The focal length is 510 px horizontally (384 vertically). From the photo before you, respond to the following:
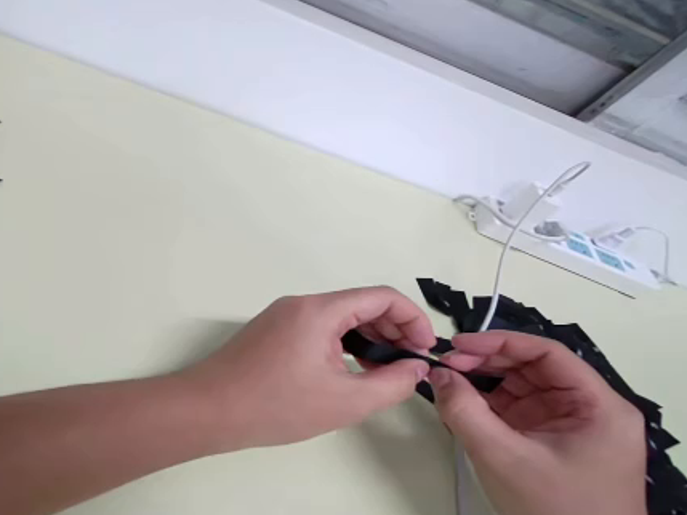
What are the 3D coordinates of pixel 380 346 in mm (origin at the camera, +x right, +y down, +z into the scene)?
(17, 61, 279)

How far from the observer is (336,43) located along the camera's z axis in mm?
486

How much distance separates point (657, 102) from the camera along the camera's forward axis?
1.978 ft

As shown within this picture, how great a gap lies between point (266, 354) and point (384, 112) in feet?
1.398

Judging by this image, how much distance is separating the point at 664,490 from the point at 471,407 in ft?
0.843

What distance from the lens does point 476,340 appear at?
0.897ft

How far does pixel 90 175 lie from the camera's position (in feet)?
1.115

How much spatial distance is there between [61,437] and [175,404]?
44mm

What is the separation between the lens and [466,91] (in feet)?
1.747

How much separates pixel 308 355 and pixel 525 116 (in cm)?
45.7

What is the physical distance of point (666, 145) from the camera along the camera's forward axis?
64.9 centimetres

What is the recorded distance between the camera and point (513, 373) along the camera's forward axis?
0.959 feet

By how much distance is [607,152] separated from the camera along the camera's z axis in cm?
58.4

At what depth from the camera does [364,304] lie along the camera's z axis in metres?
0.248

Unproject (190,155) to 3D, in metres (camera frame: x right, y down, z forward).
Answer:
(-0.132, -0.116, 0.417)

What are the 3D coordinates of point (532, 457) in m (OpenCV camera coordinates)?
(0.076, 0.111, 0.236)
